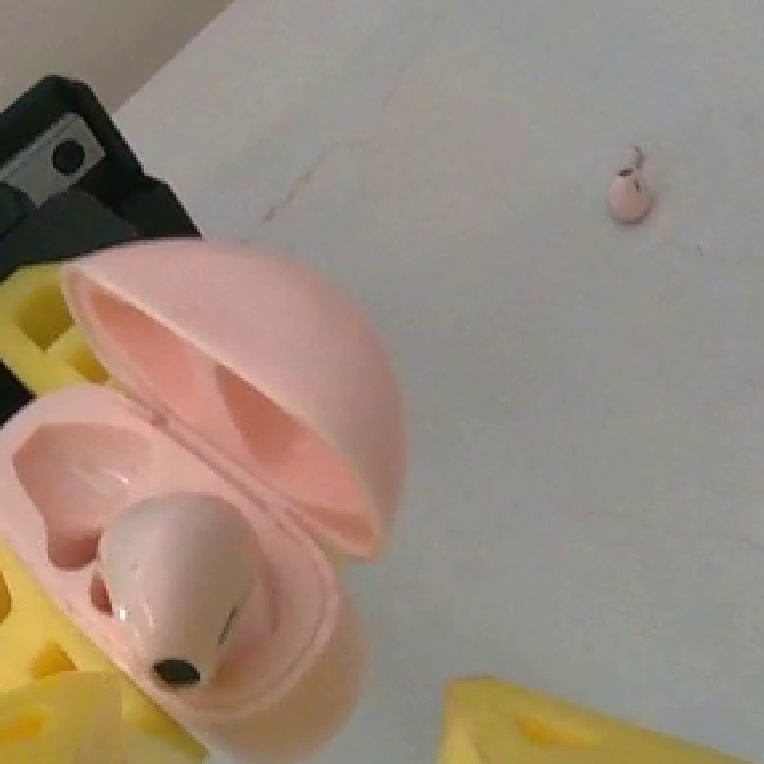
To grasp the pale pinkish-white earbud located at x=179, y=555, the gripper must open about 1.4 cm.
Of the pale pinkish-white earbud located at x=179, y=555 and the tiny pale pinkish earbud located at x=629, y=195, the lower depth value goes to the pale pinkish-white earbud.
